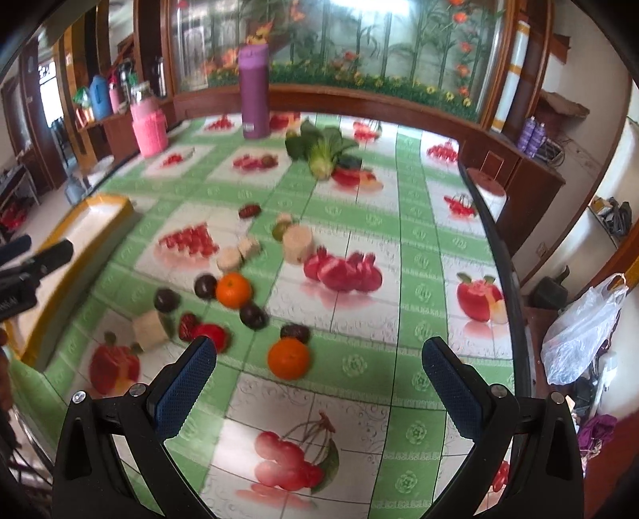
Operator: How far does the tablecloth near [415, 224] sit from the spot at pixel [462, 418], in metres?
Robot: 0.306 m
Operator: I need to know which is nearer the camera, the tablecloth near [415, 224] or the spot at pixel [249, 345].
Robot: the spot at pixel [249, 345]
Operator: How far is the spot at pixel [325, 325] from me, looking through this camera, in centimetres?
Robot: 22.8 cm
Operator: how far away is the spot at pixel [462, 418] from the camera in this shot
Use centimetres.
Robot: 6.2 cm
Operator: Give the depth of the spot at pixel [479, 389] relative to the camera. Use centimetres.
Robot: 6.2 cm
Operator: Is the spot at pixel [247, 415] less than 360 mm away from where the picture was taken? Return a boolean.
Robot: true
